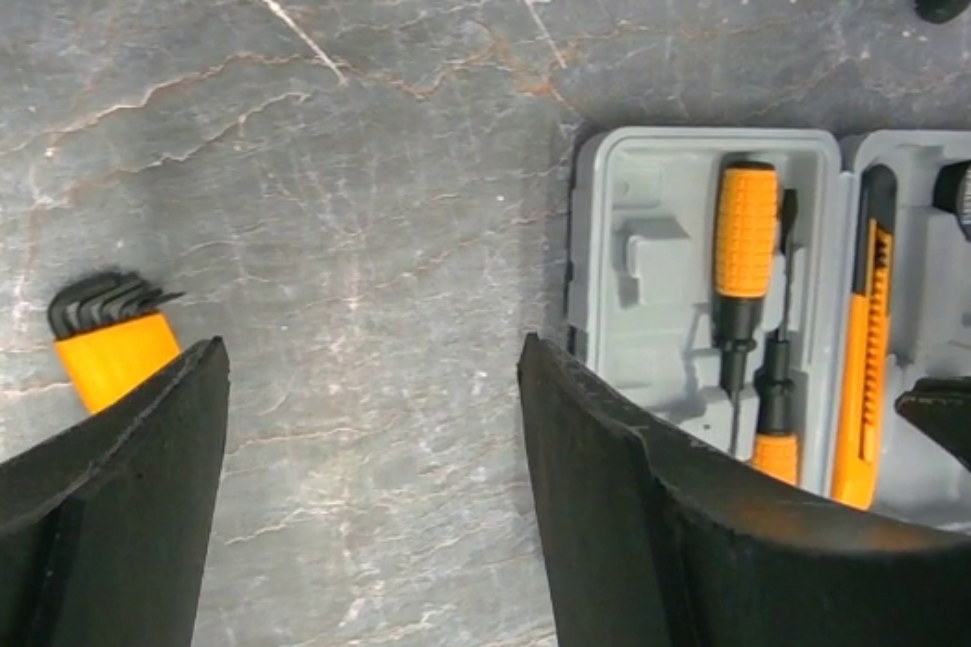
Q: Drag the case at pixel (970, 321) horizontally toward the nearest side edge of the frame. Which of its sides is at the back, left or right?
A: Left
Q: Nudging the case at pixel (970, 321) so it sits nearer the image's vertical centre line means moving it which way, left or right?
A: Left
